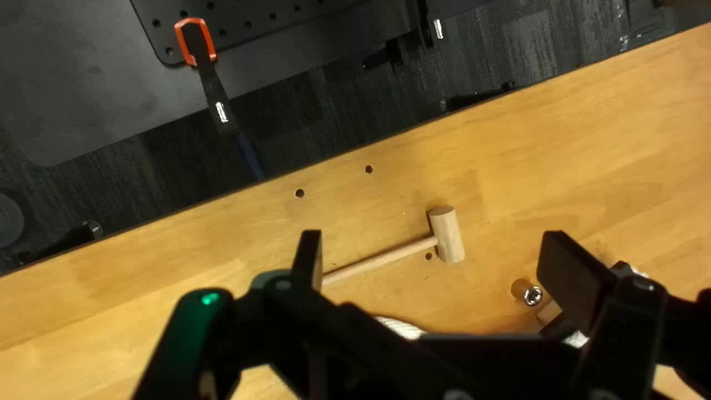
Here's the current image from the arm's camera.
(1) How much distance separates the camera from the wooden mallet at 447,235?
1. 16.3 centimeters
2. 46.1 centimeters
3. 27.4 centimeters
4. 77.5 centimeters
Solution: 2.
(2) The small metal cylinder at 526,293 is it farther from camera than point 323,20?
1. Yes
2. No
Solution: 1.
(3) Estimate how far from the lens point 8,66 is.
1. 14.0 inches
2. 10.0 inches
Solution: 1.
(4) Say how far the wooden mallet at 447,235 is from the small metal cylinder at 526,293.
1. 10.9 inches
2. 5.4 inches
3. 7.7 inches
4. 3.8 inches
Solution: 2.
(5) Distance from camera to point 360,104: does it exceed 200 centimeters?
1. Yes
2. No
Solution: 2.
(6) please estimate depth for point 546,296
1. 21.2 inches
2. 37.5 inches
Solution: 1.
